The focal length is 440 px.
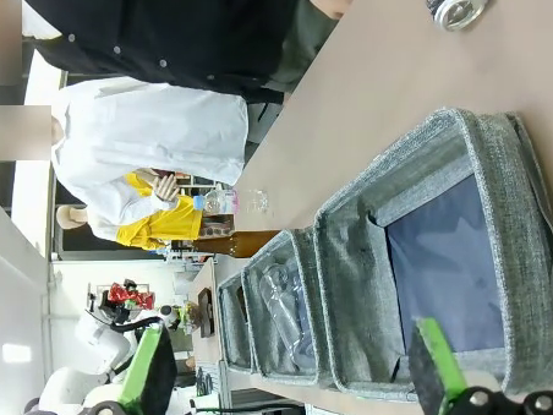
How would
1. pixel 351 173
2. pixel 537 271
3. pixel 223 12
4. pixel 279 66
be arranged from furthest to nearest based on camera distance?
1. pixel 279 66
2. pixel 223 12
3. pixel 351 173
4. pixel 537 271

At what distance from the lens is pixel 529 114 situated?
1.067 ft

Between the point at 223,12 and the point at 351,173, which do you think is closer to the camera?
the point at 351,173

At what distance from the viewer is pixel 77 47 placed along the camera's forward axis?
0.737 meters

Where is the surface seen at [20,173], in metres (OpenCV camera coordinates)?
(-3.160, -0.436, 4.808)

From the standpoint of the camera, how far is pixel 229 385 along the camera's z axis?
225.4 cm

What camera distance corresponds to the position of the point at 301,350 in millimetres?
776

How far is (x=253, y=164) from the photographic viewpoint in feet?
3.649

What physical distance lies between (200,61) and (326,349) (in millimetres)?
575

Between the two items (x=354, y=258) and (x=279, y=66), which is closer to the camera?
(x=354, y=258)

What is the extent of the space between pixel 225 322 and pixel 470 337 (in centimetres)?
81.6

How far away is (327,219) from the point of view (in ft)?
1.779

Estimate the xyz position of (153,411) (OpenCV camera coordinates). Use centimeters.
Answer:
(-3.4, 5.6, 11.0)

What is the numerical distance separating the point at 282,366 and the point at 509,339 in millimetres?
607

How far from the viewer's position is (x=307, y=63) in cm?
89.3

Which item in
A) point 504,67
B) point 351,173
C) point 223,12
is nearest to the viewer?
point 504,67

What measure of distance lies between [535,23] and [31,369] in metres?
4.729

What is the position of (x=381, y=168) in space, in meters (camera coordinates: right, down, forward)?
(0.101, -0.038, 0.418)

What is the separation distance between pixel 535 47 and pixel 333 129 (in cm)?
39.5

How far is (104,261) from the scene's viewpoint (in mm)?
5555

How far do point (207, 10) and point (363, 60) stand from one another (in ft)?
1.047

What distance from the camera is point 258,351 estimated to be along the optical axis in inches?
32.73
